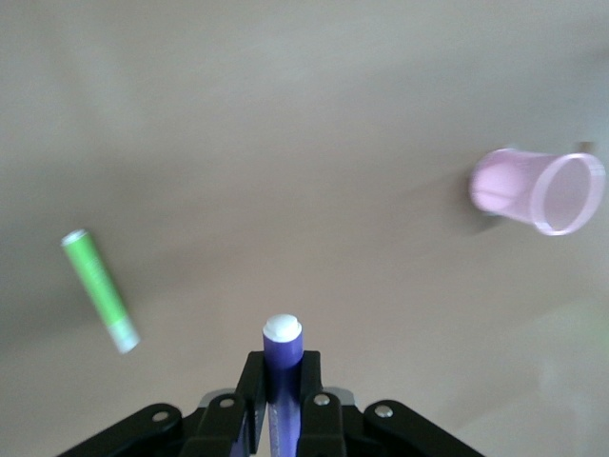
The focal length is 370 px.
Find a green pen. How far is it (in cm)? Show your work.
Position in the image: (100, 291)
Opposite edges: (90, 297), (114, 284)
Size in pixels = sqrt((114 - 90)^2 + (297 - 284)^2) = 27 px
Physical size: about 2.7 cm
Depth = focal length * physical size / size in pixels = 370 * 2.7 / 27 = 37.0 cm
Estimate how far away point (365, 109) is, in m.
0.40
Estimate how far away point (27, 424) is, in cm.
38.4
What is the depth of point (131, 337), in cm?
38.9
